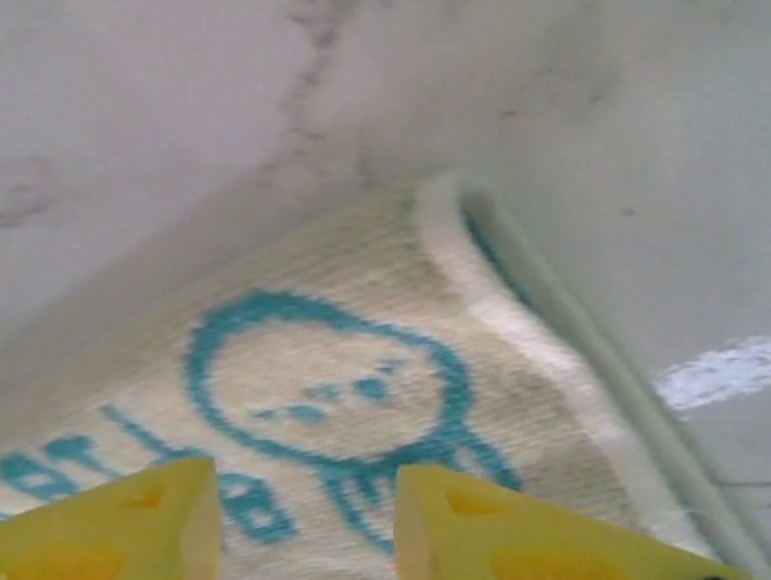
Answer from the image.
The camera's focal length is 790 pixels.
### What's the approach-axis offset to the towel seen at (376, 345) from the fingertips? Roughly is fine.
approximately 4 cm

### Relative to the gripper, how far over to the left or right is the towel seen at (376, 345)? Roughly is fine.
1 cm right

